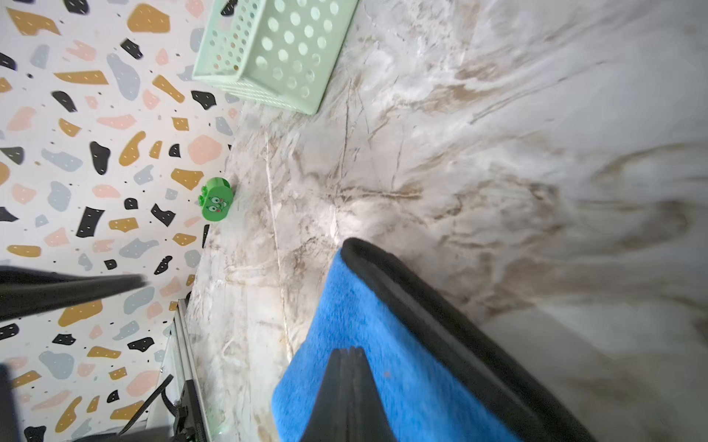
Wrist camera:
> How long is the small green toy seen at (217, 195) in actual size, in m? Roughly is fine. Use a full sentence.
The object referred to as the small green toy seen at (217, 195) is roughly 0.07 m long.
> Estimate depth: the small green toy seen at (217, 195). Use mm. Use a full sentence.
Along the camera's viewing axis, the small green toy seen at (217, 195) is 394 mm out.
